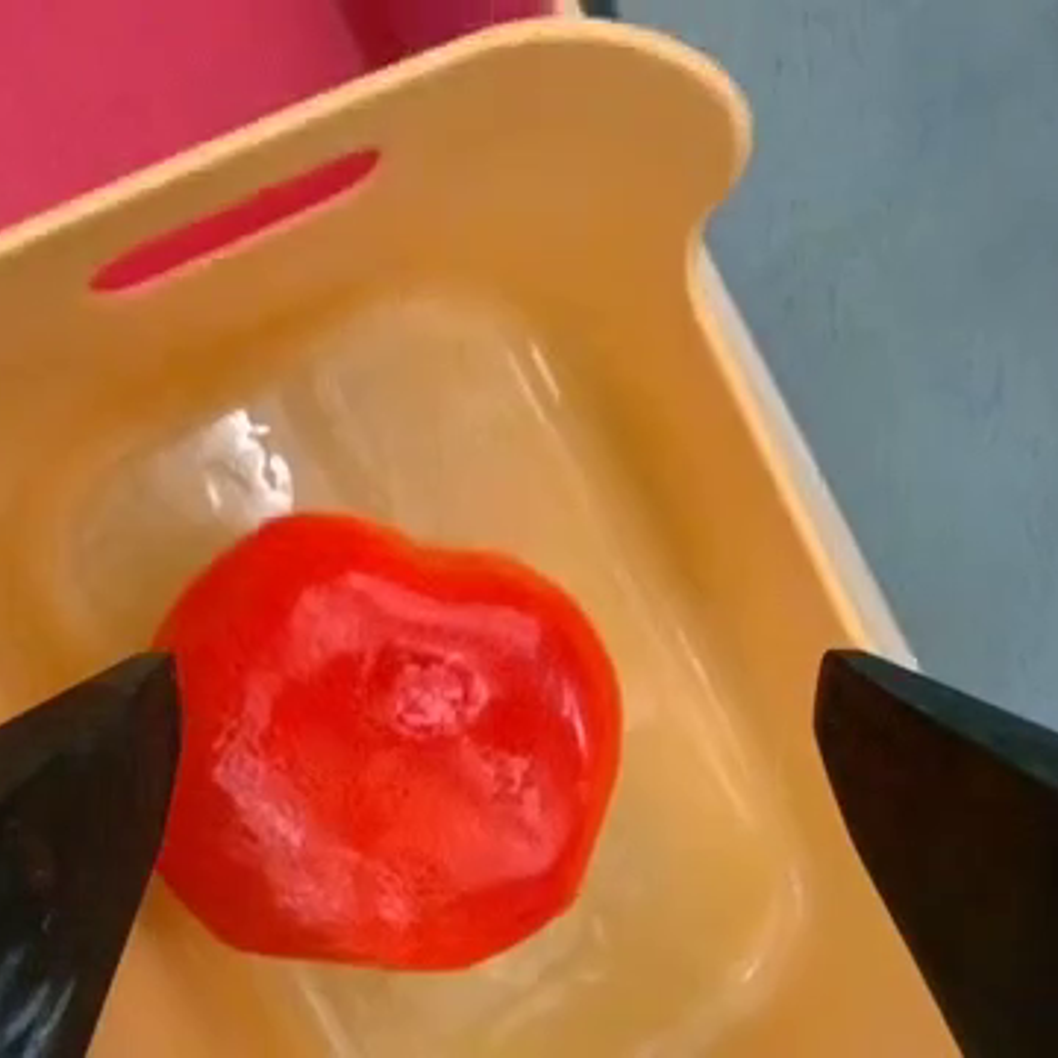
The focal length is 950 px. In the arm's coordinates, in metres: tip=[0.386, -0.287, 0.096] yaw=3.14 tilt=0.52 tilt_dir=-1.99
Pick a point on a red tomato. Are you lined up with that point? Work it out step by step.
Red tomato: pixel (395, 677)
Where the gripper would land: (434, 685)
Gap right in the picture ≈ -0.005 m
Gap up in the picture ≈ 0.001 m
Picture right, in the arm's axes = (cos(yaw), sin(yaw)) = (cos(3.14), sin(3.14)) = (-1.000, 0.002)
Picture up, in the arm's axes = (-sin(yaw), cos(yaw)) = (-0.002, -1.000)
Move = gap right × picture right + gap up × picture up = -0.005 × (-1.000, 0.002) + 0.001 × (-0.002, -1.000) = (0.005, -0.001) m
New position = tip + move = (0.386, -0.287) + (0.005, -0.001) = (0.391, -0.288) m
Distance to move = √(0.005² + (-0.001)²) = 0.005 m
Lined up (within 0.02 m)? 0.005 < 0.02, so yes
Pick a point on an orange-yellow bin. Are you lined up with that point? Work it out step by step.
Orange-yellow bin: pixel (436, 362)
Where the gripper would land: (434, 685)
Gap right in the picture ≈ 0.014 m
Gap up in the picture ≈ 0.065 m
Picture right, in the arm's axes = (cos(yaw), sin(yaw)) = (cos(3.14), sin(3.14)) = (-1.000, 0.002)
Picture up, in the arm's axes = (-sin(yaw), cos(yaw)) = (-0.002, -1.000)
Move = gap right × picture right + gap up × picture up = 0.014 × (-1.000, 0.002) + 0.065 × (-0.002, -1.000) = (-0.014, -0.065) m
New position = tip + move = (0.386, -0.287) + (-0.014, -0.065) = (0.372, -0.352) m
Distance to move = √((-0.014)² + (-0.065)²) = 0.066 m
Lined up (within 0.02 m)? 0.066 ≥ 0.02, so no
